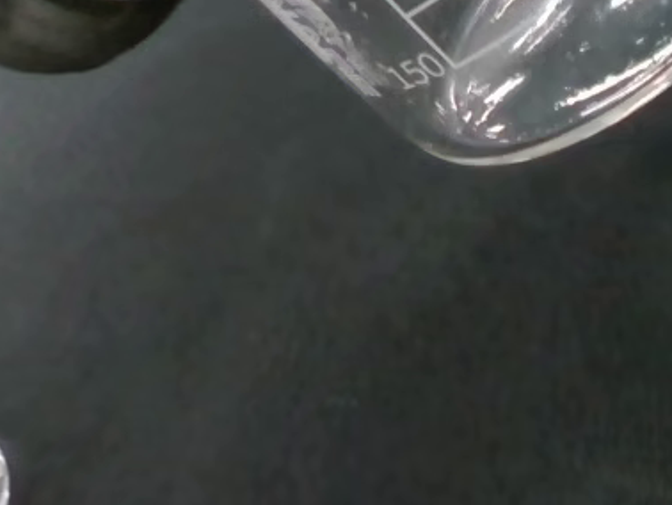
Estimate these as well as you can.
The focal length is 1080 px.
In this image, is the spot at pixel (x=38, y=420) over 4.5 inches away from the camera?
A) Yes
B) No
A

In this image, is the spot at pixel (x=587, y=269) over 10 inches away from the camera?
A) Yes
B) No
B

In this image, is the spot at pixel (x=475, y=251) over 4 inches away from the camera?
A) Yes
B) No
A

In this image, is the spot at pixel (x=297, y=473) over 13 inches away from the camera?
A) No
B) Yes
A

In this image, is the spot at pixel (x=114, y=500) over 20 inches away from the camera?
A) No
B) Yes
A

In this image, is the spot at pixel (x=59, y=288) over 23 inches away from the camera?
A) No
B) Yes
A

